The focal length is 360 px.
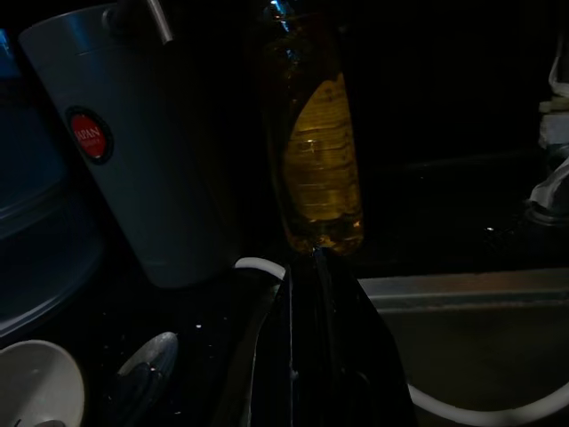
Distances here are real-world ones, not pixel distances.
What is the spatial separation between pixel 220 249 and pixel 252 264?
33 millimetres

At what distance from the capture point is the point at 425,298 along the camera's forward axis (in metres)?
0.30

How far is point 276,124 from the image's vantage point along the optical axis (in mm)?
317

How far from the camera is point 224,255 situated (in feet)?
1.11

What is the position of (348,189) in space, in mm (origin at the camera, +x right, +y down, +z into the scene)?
(57, -16, 323)

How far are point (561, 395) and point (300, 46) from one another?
0.32 meters

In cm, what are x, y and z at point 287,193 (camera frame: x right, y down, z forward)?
(0.3, -1.3, 34.5)

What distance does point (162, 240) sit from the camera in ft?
1.03

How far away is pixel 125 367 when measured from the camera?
9.40 inches

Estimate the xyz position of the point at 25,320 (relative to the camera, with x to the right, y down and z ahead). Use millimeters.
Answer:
(-237, 104, 324)

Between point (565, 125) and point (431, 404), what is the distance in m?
0.24

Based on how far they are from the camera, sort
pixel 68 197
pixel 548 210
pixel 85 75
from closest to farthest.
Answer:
pixel 85 75
pixel 548 210
pixel 68 197

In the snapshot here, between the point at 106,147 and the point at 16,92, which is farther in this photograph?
the point at 16,92

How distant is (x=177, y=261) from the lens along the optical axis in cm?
32.4

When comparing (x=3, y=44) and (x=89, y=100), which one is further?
(x=3, y=44)

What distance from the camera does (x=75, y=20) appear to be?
9.48 inches

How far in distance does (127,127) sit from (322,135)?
0.16m

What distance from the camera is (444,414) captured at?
27.8 centimetres

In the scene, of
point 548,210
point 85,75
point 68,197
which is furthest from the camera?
point 68,197

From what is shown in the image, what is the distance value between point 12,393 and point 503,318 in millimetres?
342

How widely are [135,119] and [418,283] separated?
0.26 m

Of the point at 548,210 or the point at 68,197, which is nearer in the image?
the point at 548,210

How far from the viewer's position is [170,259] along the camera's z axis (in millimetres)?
323
